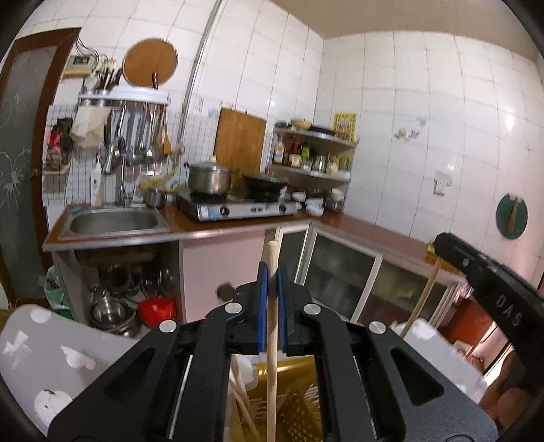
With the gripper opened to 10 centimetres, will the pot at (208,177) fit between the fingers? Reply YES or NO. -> NO
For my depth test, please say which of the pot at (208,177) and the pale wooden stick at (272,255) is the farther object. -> the pot
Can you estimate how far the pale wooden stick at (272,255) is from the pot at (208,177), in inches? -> 40.7 inches
